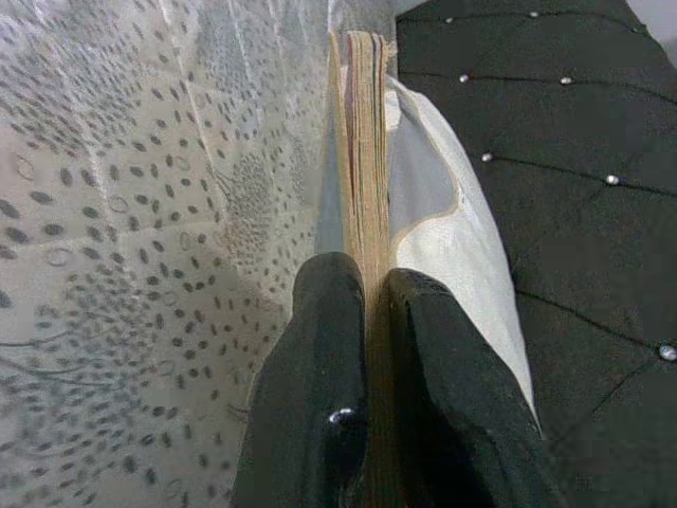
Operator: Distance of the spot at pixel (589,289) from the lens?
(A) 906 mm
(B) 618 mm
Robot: B
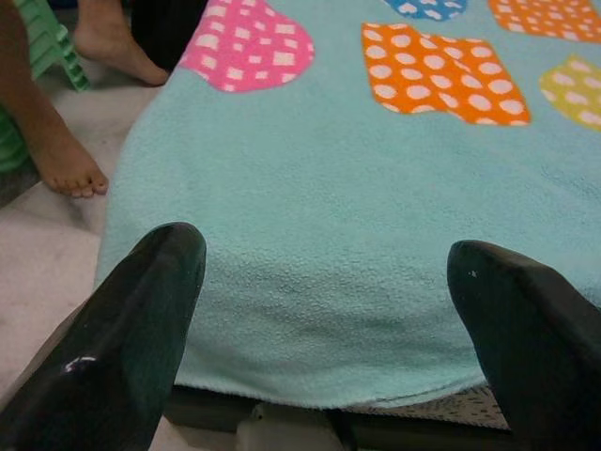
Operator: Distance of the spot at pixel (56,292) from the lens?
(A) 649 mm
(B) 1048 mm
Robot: A
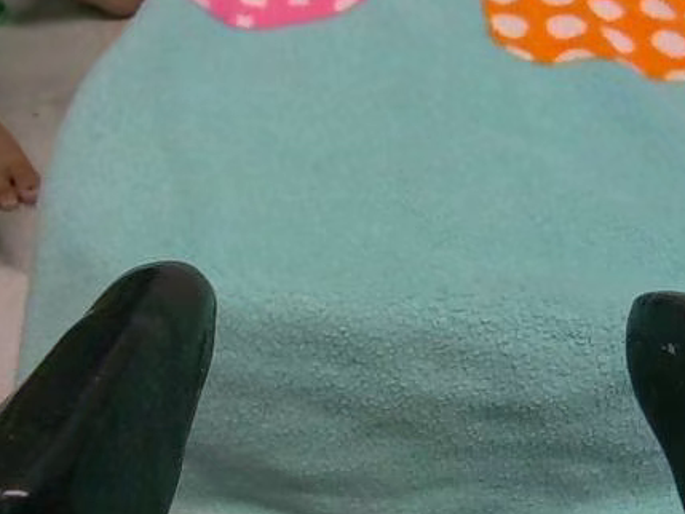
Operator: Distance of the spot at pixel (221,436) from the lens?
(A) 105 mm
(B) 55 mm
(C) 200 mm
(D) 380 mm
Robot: C
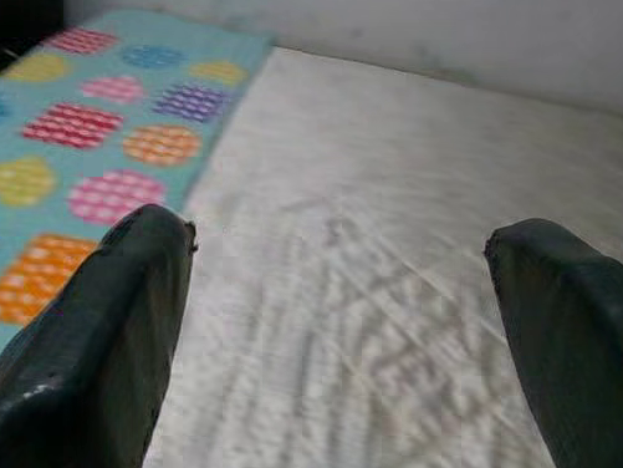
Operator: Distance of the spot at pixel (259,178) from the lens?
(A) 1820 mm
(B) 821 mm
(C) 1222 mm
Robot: B
